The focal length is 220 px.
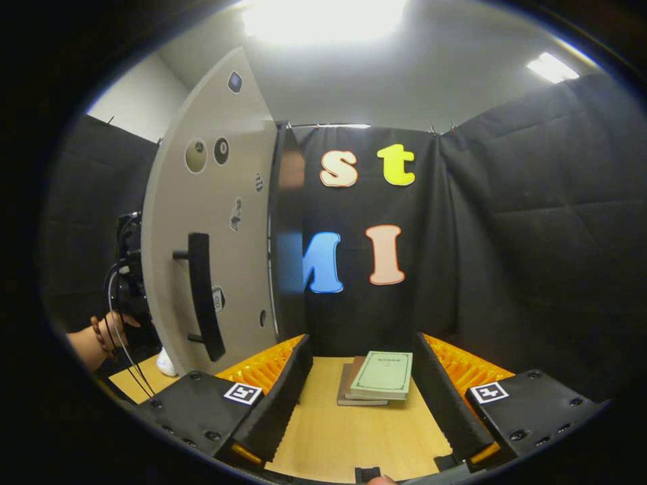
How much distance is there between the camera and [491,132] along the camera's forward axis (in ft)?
1.858

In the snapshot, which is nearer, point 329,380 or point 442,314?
point 329,380

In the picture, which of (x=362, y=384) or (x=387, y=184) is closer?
(x=362, y=384)

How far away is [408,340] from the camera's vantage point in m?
0.874

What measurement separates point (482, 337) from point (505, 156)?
0.773 meters

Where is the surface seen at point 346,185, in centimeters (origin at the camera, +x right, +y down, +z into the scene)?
(10.6, -31.5, 101.4)

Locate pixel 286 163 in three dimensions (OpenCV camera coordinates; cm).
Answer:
(-10.2, -23.1, 52.4)

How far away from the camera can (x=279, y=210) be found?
481 millimetres

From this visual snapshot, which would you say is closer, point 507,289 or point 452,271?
point 507,289

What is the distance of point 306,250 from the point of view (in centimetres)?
96.9

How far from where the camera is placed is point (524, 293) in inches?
17.24

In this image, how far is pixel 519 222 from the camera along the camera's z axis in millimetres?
469

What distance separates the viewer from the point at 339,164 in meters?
1.024

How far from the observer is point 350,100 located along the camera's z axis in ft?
3.574

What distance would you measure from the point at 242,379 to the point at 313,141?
1205 mm

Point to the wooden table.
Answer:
(348, 438)

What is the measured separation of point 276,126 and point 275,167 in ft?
0.430

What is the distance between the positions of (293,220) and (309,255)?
359mm
